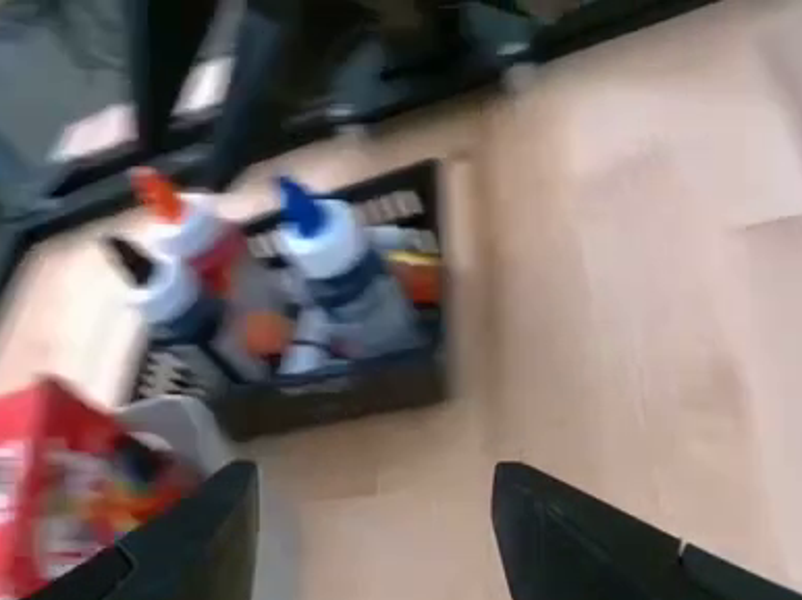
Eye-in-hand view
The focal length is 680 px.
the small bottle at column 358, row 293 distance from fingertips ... 6.1 inches
